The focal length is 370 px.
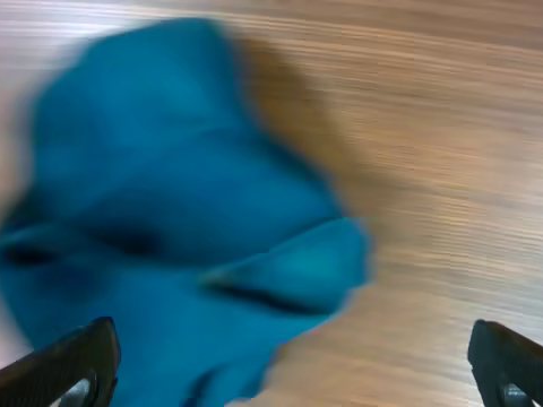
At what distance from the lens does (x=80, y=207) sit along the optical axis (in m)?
0.29

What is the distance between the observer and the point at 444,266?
25.0 cm

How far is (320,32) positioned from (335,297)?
0.605ft

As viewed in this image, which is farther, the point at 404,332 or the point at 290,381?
the point at 290,381

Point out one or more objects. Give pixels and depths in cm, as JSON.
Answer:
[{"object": "blurred blue clothes", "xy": [170, 215], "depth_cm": 27.6}]

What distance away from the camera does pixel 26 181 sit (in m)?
0.30

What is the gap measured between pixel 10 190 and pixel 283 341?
0.25 m

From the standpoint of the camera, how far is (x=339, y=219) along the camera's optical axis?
0.827 ft

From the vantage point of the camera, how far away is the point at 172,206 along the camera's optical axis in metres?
0.28

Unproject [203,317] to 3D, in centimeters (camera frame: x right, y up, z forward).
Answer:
(-5.0, -8.4, 27.6)

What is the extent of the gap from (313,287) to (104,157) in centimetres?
18.0

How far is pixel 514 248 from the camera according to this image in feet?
0.78

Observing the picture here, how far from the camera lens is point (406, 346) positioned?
0.27m

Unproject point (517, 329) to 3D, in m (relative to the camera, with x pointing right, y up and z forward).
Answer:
(0.177, -0.091, 0.248)

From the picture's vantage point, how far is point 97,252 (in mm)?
290

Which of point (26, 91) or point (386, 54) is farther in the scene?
point (26, 91)

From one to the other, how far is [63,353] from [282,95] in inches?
8.20

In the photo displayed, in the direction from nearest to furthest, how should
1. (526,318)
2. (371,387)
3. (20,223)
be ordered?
(526,318), (371,387), (20,223)
